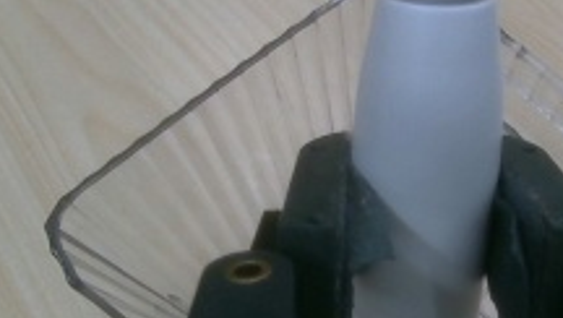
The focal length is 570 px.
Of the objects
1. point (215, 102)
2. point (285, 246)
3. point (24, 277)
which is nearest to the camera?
point (285, 246)

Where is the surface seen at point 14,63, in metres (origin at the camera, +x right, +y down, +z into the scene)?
(-0.117, -0.043, 0.270)

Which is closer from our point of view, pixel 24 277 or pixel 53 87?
pixel 24 277

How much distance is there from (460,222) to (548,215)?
0.017 m

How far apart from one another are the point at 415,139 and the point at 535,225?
2.1 cm

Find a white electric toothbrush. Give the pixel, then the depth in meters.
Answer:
(428, 89), 0.079 meters

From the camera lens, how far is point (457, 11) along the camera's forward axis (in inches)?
2.98

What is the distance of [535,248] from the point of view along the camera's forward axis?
73mm

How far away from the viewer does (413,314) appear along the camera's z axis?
0.093 m

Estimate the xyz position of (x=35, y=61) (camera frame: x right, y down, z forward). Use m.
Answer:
(-0.108, -0.044, 0.270)

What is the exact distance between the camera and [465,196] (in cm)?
8.4

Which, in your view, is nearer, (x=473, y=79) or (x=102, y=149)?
(x=473, y=79)

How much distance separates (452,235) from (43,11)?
0.254 metres

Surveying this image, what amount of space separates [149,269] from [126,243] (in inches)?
0.56

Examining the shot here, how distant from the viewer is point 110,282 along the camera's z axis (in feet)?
0.715

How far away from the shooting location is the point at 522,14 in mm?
253

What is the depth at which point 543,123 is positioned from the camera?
227mm

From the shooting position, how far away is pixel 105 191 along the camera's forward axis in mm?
233
